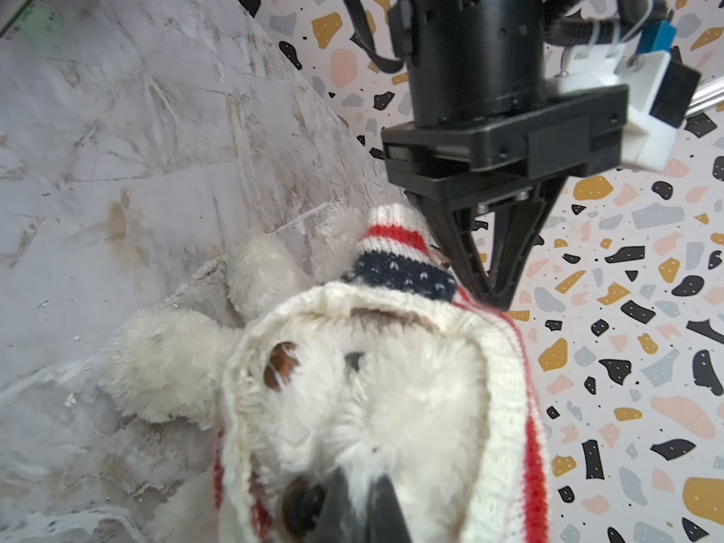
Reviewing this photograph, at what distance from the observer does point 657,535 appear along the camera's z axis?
48.9 centimetres

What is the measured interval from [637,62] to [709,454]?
574 millimetres

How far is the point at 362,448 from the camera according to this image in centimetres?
8.4

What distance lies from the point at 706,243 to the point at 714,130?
0.206 metres

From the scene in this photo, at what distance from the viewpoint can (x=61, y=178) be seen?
0.242 meters

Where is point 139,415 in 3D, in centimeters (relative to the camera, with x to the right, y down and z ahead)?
(-14.4, 8.7, 23.0)

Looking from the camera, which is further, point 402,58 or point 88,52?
point 88,52

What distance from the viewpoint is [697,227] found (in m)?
0.595

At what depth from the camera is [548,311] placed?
0.679m

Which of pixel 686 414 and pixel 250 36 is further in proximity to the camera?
pixel 686 414

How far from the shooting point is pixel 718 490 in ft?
1.551

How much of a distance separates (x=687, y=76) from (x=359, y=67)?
531 millimetres

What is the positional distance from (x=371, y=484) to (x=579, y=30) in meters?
0.187

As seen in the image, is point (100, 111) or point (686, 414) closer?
point (100, 111)

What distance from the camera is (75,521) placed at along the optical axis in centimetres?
19.8

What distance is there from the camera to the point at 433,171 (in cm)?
16.4

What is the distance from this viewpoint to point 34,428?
195mm

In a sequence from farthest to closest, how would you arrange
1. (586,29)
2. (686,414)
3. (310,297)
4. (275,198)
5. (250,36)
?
1. (686,414)
2. (250,36)
3. (275,198)
4. (586,29)
5. (310,297)

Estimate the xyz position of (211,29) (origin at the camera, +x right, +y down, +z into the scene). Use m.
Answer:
(-0.172, -0.258, 0.409)

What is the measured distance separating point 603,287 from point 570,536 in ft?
1.253

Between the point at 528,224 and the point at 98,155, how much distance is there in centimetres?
29.8

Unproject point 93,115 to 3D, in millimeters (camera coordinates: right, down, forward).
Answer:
(-204, -111, 272)

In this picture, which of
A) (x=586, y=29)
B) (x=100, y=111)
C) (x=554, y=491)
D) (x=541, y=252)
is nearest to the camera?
(x=586, y=29)
